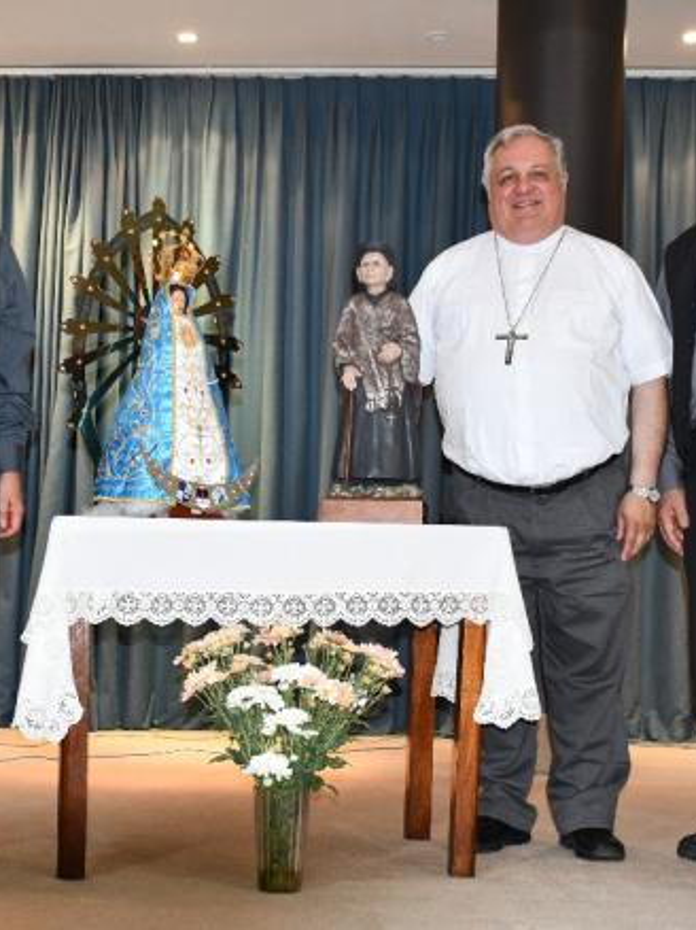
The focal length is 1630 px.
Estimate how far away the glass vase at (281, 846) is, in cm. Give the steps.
Endpoints: (281, 787), (281, 893)
Real size: about 23.2 cm
Apparent size = 893 - 787 = 106 px
Depth = focal length * real size / apparent size = 1630 * 23.2 / 106 = 356.8 cm
